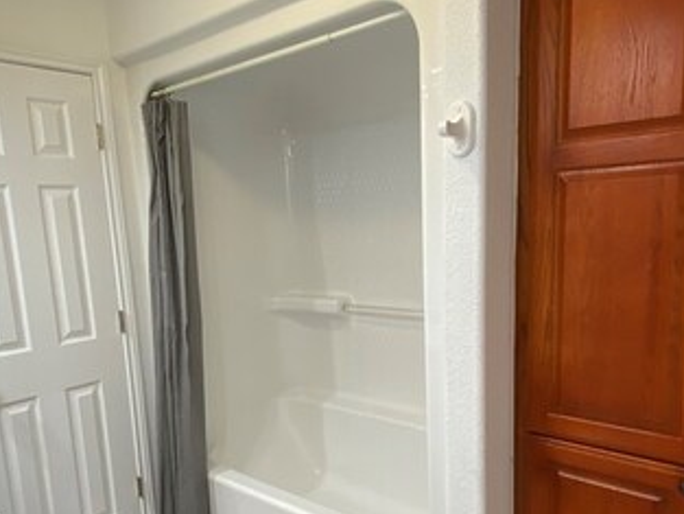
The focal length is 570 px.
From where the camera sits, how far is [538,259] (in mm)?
1452

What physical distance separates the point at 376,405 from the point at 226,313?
877 mm

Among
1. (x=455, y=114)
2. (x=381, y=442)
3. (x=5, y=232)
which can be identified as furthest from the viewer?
(x=381, y=442)

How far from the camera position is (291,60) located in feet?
8.56

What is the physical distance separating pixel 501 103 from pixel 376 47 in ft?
3.96

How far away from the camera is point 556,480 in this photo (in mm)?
1445

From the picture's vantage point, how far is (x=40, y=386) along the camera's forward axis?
218 centimetres

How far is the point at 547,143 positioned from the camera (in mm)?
1423

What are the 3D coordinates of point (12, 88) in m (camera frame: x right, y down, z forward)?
(-1.20, -0.60, 2.13)

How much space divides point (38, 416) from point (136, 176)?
3.47ft

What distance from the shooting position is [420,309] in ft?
8.62

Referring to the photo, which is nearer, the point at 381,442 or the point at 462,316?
the point at 462,316

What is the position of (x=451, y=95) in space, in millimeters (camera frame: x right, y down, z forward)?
(262, -379, 1404)

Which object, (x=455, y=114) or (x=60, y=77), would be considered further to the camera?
(x=60, y=77)

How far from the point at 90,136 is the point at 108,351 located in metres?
0.88

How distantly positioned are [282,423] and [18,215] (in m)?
1.58

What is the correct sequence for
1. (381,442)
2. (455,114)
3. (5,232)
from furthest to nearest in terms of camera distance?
(381,442)
(5,232)
(455,114)

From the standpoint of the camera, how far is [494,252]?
1.42 m

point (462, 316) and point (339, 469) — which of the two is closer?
point (462, 316)

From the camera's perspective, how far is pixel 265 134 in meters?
3.01

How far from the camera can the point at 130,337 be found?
2442 millimetres

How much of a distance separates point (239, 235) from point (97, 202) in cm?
72

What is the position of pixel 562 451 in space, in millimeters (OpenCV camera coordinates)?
(574, 511, 1425)
